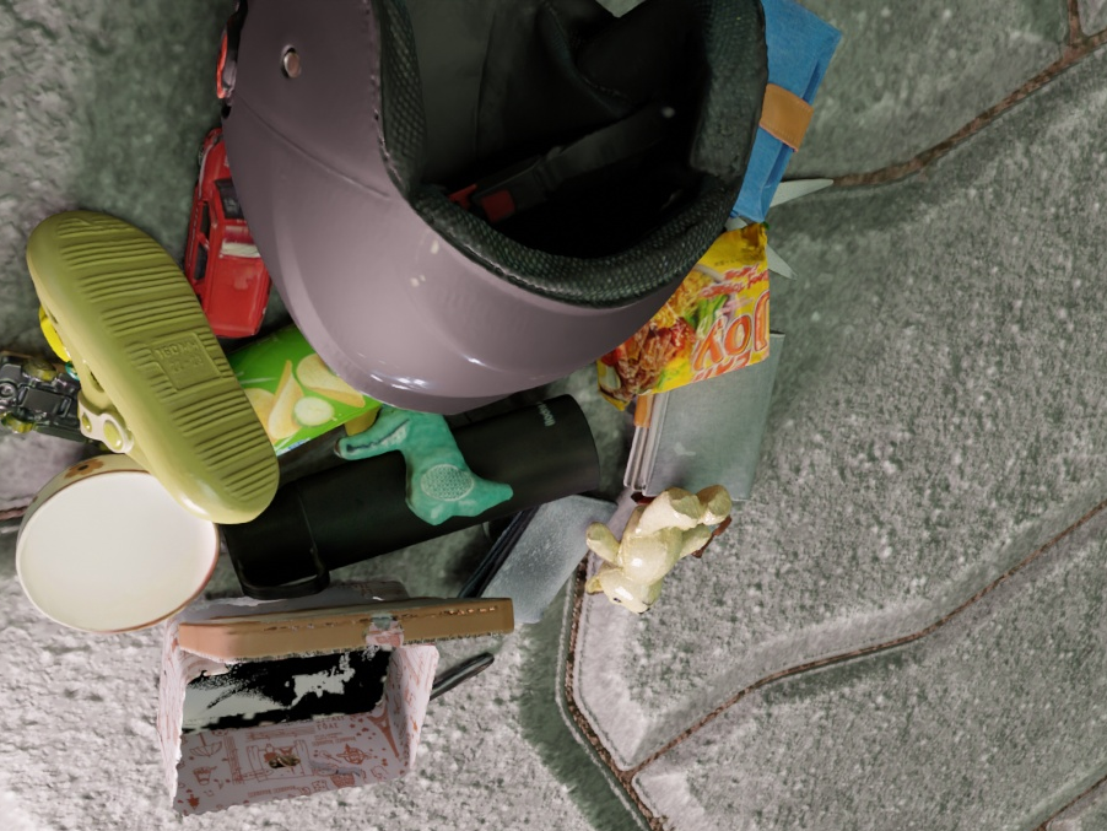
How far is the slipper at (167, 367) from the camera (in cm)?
59.3
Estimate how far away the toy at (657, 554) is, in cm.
83.0
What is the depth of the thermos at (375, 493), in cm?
73.3
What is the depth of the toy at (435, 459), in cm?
69.2
